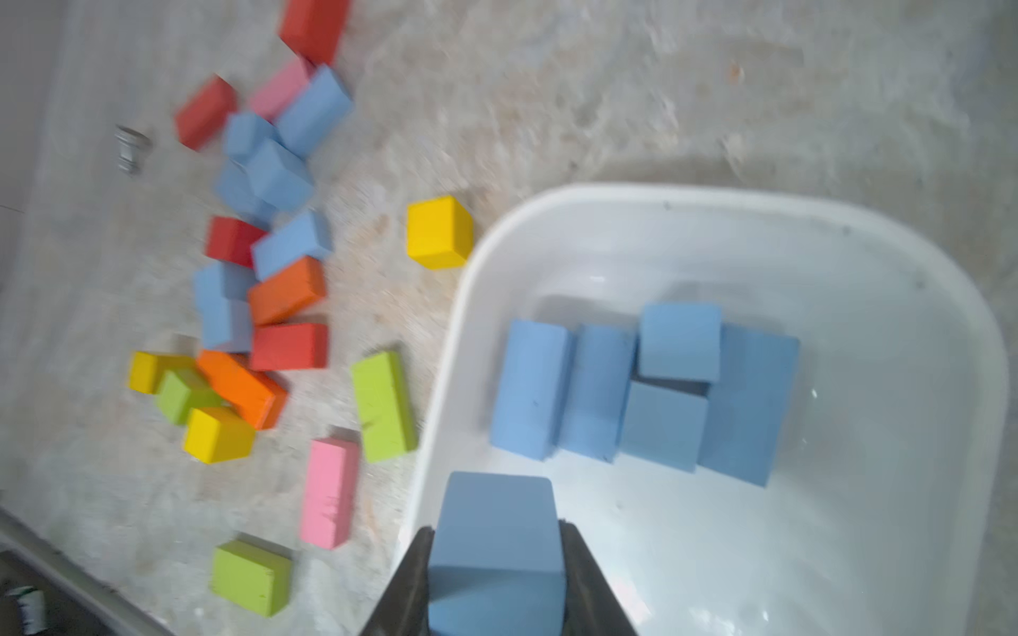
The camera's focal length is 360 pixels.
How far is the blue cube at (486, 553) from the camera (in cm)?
7.6
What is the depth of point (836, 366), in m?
0.154
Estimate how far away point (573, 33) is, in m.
0.222
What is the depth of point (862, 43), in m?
0.168
